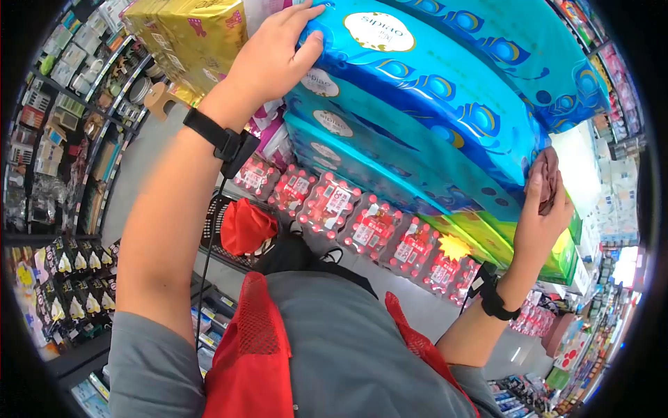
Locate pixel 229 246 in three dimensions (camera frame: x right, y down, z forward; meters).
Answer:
(-0.565, 0.261, 1.107)

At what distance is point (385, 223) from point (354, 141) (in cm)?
44.0

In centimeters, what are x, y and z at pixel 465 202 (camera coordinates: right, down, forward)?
(30.3, 0.4, 40.2)

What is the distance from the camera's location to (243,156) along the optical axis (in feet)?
0.89

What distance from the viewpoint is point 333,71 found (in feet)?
0.80

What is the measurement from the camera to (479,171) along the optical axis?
0.27 metres

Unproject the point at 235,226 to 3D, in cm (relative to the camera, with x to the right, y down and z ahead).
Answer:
(-46.5, 13.1, 99.7)

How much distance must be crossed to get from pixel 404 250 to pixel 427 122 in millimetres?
645

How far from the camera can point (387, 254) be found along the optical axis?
2.924ft

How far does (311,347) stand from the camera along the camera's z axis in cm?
21.1

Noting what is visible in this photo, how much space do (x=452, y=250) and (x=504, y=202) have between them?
59.9 cm

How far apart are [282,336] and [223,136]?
24.4cm

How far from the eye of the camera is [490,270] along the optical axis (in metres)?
0.26

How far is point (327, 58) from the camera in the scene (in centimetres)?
22.2

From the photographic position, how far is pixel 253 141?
27.9 centimetres

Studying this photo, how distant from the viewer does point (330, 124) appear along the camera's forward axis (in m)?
0.45

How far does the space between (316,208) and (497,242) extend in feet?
2.18
